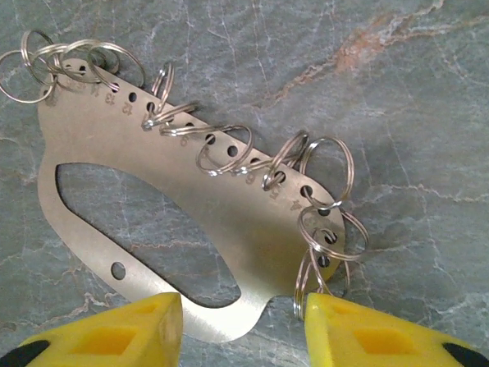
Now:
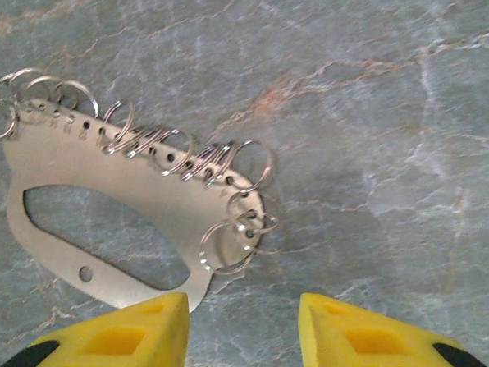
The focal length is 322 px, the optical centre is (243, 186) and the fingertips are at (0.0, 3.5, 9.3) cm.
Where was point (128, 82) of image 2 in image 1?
[172, 28]
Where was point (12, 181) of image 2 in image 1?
[45, 153]
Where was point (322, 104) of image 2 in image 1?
[438, 52]
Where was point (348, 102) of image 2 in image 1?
[478, 48]
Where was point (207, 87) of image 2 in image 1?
[274, 32]
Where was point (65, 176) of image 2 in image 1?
[103, 155]
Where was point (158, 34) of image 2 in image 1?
out of view
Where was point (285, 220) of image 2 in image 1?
[372, 209]
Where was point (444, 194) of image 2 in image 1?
out of view
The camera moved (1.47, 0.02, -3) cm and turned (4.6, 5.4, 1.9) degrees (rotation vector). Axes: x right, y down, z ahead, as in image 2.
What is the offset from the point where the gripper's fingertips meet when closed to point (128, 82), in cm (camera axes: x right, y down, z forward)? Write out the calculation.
In image 1: (172, 28)
Lens distortion: small
Corrected for the turn = (172, 28) rotated by (-4.6, -5.4, -1.9) degrees = (138, 58)
Parallax in y = 58 - 82 = -24 px
Pixels from centre = 58 - 186 = -128 px
Depth = (focal length * move down - pixels from centre * move ahead) / parallax = (322 * 0.02 - (-128) * (-3)) / (-24) = (6.44 - 384) / (-24) = -377.56 / (-24) = 15.7 cm
Right of the camera = (x - centre x) * depth / focal length = (128 - 243) * 15.7 / 322 = -5.6 cm
Down from the camera = (y - centre y) * depth / focal length = (82 - 186) * 15.7 / 322 = -5.1 cm
Offset = (right, down, depth) - fingertips = (-5.6, -5.1, 15.7) - (0.0, 3.5, 9.3) = (-5.6, -8.6, 6.4) cm
Would closing now pinch that exact spot? no
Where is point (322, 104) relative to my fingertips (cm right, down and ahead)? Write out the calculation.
In image 1: (438, 52)
Lens distortion: small
Corrected for the turn = (438, 52) rotated by (-4.6, -5.4, -1.9) degrees = (390, 82)
Parallax in x = 390 - 322 = 68 px
Pixels from centre = 390 - 243 = 147 px
Depth = (focal length * move right - pixels from centre * move ahead) / parallax = (322 * 1.47 - 147 * (-3)) / 68 = (473.34 - (-441)) / 68 = 914.34 / 68 = 13.4 cm
Right of the camera = (x - centre x) * depth / focal length = (322 - 243) * 13.4 / 322 = 3.3 cm
Down from the camera = (y - centre y) * depth / focal length = (104 - 186) * 13.4 / 322 = -3.4 cm
Offset = (right, down, depth) - fingertips = (3.3, -3.4, 13.4) - (0.0, 3.5, 9.3) = (3.3, -6.9, 4.1) cm
Would closing now pinch that exact spot? no
